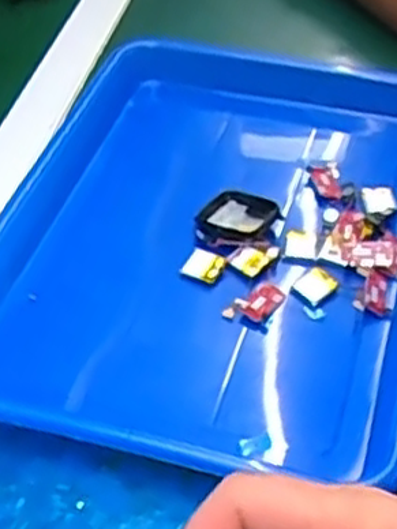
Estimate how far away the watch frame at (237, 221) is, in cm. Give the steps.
Endpoints: (194, 220), (281, 215)
Real size ~ 5.2 cm
Size in the image = sqrt((281 - 194)**2 + (220 - 215)**2) = 87 px
Focal length ~ 860 px
Distance = focal length * real size / size in the image = 860 * 5.2 / 87 = 51.4 cm
